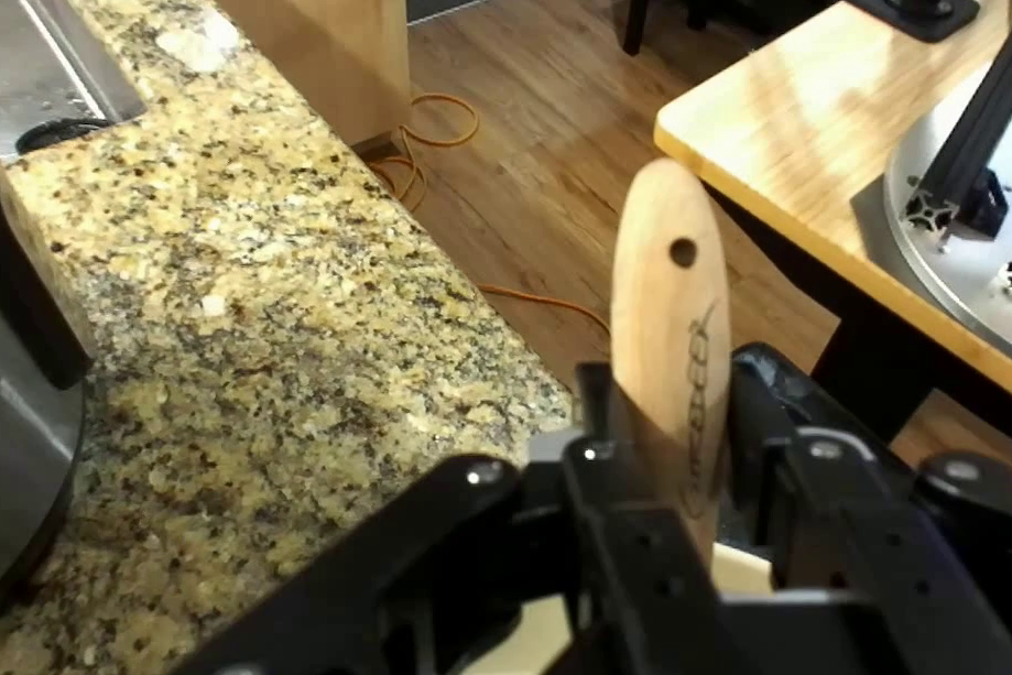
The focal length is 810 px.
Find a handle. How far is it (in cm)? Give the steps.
Location: (670, 311)
Edges: (612, 360), (728, 360)
Apparent size = 728 - 612 = 116 px
Physical size ≈ 2.1 cm
Depth = focal length · physical size / apparent size = 810 · 2.1 / 116 = 14.7 cm
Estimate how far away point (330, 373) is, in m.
0.43
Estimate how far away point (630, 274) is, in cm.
14.9
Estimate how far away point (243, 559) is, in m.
0.36
